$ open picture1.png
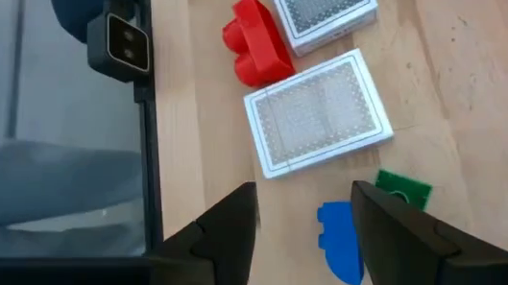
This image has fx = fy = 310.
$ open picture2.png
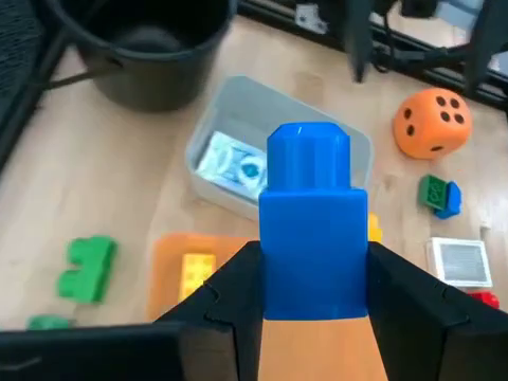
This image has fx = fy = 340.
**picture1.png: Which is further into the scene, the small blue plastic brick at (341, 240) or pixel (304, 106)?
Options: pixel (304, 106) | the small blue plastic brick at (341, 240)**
pixel (304, 106)

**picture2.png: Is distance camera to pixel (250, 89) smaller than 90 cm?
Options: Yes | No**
Yes

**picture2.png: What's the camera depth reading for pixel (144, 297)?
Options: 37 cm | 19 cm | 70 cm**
37 cm

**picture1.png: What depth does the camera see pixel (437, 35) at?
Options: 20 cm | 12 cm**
20 cm

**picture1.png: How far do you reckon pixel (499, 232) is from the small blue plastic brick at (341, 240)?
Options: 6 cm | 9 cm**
9 cm

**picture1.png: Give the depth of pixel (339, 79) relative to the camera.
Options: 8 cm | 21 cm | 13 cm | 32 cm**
21 cm

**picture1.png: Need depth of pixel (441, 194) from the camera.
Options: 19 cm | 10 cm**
19 cm

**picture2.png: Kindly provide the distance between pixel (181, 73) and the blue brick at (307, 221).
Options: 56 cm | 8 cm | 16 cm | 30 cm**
30 cm

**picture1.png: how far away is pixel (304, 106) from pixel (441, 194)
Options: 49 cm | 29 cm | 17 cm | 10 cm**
10 cm

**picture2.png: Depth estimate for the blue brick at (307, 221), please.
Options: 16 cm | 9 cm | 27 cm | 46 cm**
9 cm

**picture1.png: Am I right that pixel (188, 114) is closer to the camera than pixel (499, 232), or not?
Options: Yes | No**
No

